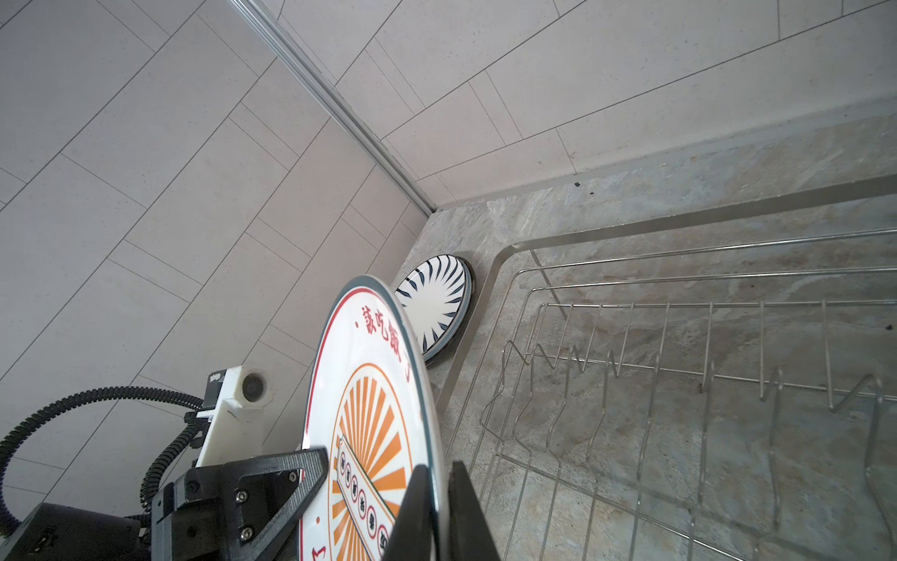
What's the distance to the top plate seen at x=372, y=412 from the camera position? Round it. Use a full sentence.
Looking through the camera, the top plate seen at x=372, y=412 is about 6 in away.
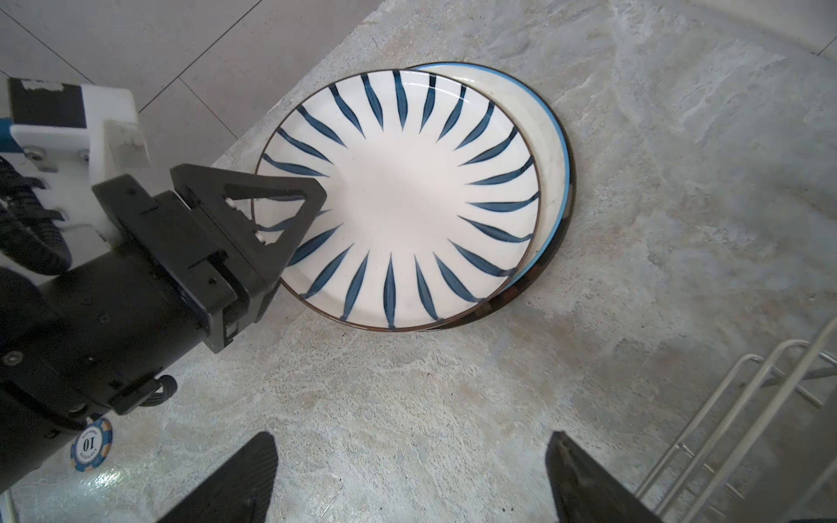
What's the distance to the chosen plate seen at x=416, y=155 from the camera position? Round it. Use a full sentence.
Looking through the camera, the chosen plate seen at x=416, y=155 is about 10 in away.
